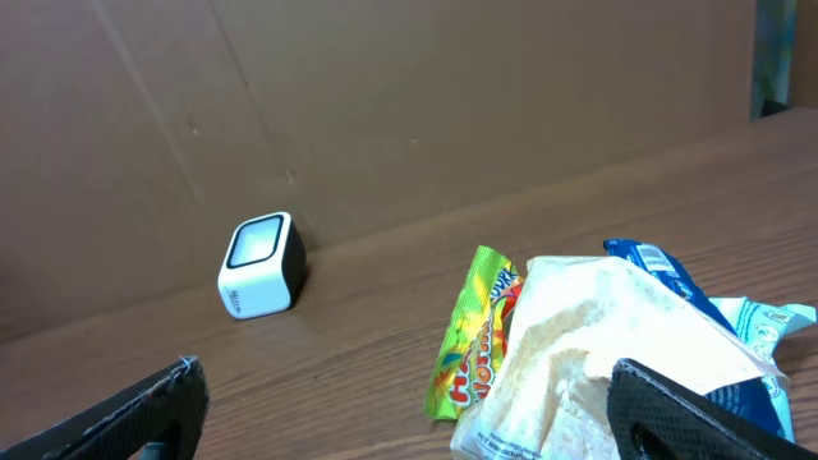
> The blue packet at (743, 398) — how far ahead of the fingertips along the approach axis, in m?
0.07
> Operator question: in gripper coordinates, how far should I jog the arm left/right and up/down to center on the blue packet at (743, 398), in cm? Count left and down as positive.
(-15, 8)
